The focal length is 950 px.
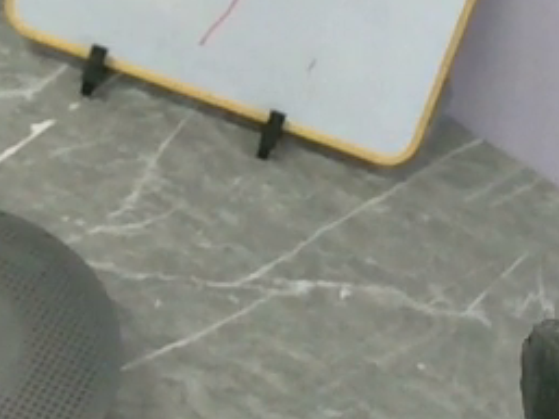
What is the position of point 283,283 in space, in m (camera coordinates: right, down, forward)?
(0.003, 0.054, 0.690)

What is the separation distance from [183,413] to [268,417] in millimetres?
56

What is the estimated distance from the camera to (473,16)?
823mm

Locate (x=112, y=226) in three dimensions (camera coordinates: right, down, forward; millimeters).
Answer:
(-120, 12, 680)

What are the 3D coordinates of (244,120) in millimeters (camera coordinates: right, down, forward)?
(-29, -75, 794)

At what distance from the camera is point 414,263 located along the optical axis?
742mm

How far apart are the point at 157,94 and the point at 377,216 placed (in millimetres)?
208

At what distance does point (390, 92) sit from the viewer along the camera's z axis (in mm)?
763

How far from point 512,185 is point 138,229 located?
13.72 inches

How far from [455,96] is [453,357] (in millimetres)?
284

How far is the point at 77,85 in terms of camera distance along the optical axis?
764mm

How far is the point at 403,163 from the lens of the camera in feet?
2.678

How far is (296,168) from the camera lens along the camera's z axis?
775 millimetres

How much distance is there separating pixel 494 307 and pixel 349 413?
6.75 inches

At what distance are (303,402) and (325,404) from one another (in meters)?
0.015

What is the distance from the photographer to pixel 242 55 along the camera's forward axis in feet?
2.486

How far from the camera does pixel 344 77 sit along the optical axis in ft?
2.496

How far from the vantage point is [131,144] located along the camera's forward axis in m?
0.739
